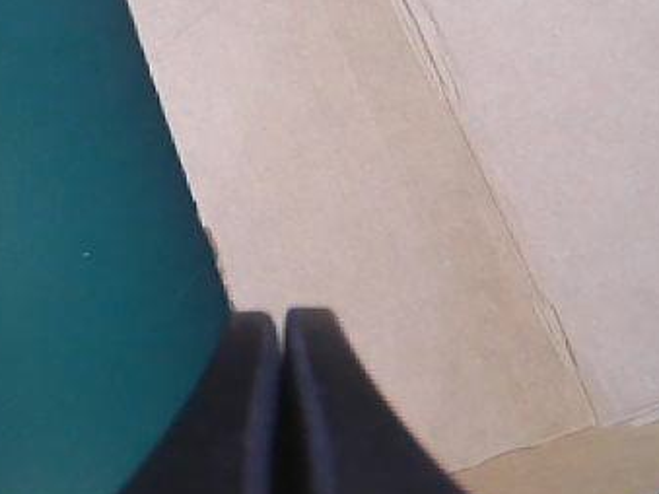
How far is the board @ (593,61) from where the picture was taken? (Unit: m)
0.328
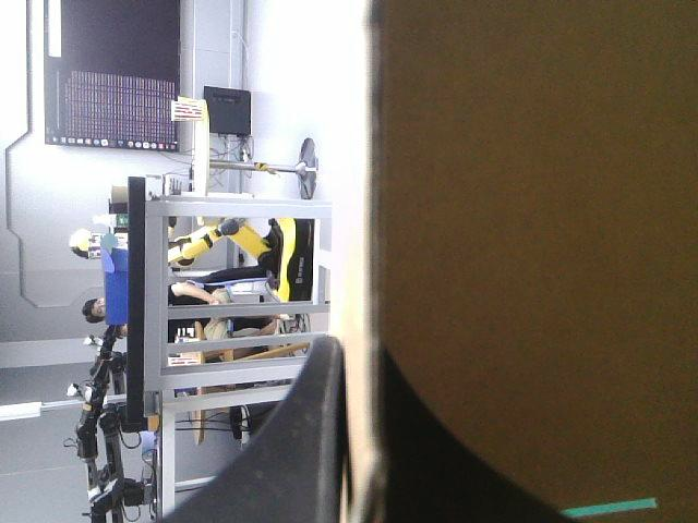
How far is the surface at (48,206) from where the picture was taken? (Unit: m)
5.090
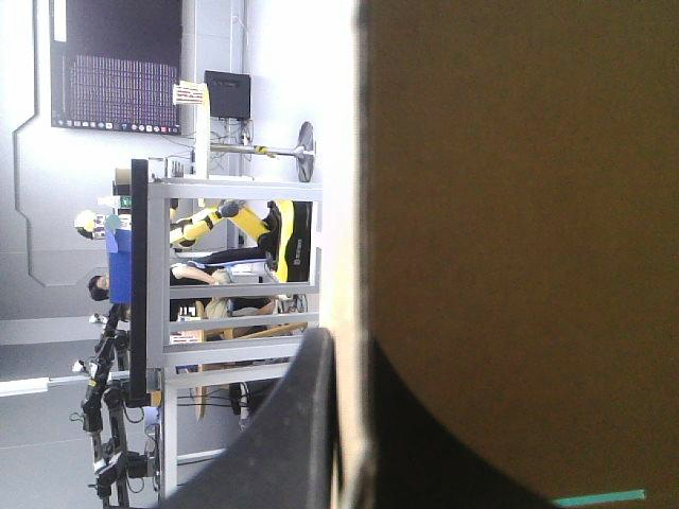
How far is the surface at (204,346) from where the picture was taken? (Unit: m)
1.747
